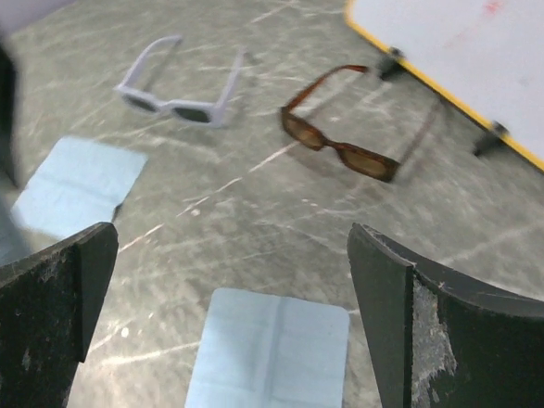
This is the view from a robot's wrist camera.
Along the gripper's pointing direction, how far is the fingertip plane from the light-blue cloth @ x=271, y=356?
3.2 centimetres
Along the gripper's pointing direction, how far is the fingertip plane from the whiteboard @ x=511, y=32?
29.0 centimetres
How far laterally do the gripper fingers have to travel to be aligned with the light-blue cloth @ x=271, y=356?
2.7 centimetres right
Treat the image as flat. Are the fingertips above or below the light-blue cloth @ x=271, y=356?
above
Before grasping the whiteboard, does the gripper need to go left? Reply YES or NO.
NO
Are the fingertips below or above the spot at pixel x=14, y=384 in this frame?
above
